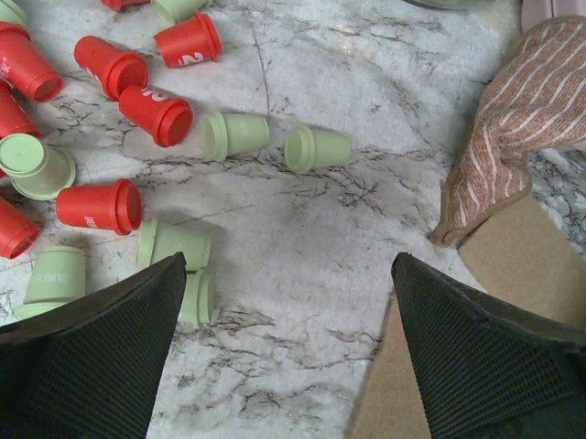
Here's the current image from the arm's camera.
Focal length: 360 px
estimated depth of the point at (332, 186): 0.29 m
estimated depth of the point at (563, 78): 0.29 m
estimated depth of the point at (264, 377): 0.24 m
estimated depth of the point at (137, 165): 0.26 m
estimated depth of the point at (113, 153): 0.26 m
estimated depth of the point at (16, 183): 0.22 m
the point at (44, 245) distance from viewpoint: 0.23 m
